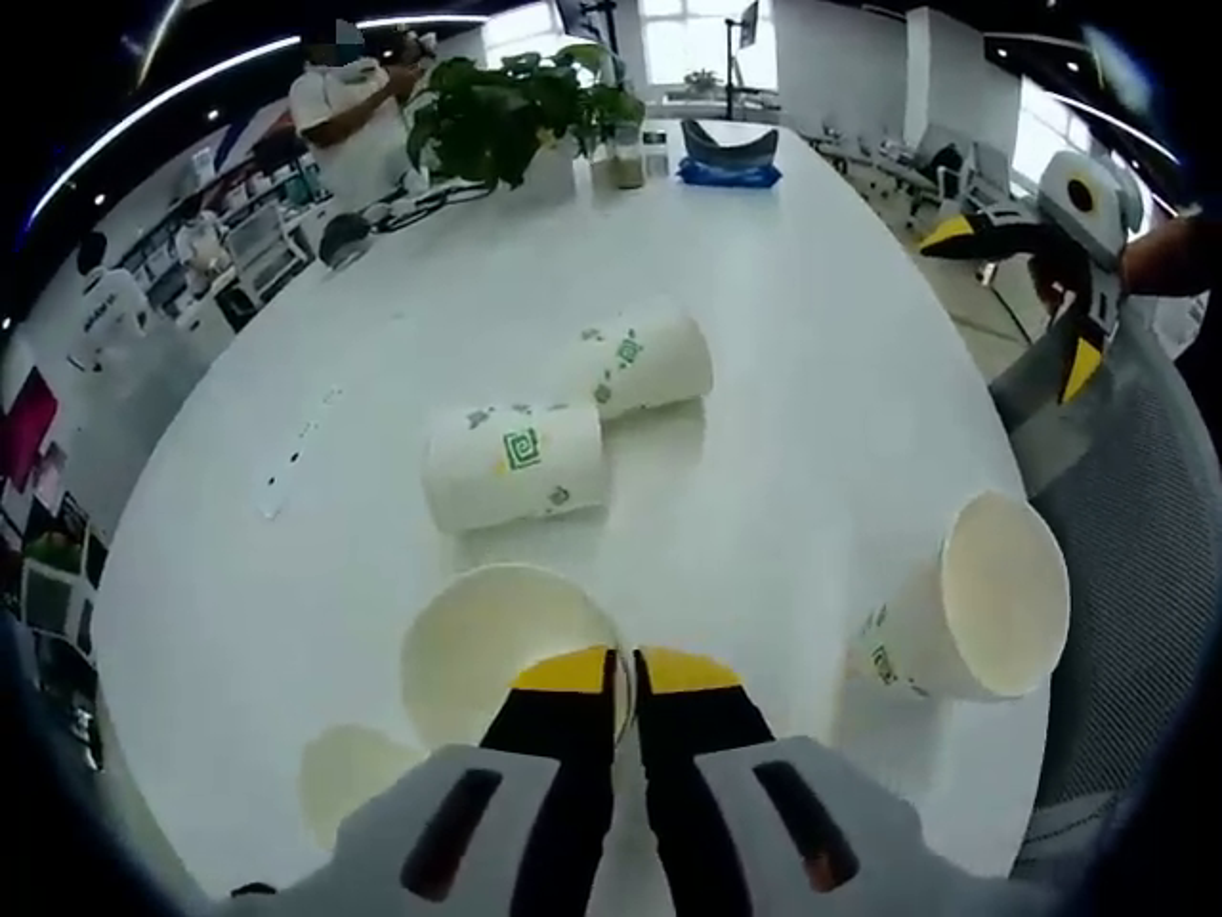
If the items were listed from top to bottom as they appear in the image, would the paper cup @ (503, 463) come after the plant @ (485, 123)?
a) yes
b) no
a
Suppose a depth sensor's output is colored so far things are bright and near things are dark. Which of the paper cup or the plant shows up brighter?
a) the paper cup
b) the plant
b
If depth is the z coordinate along the optical axis, pointing away from the lens, is the depth of the plant lower than that of the paper cup?
a) no
b) yes
a
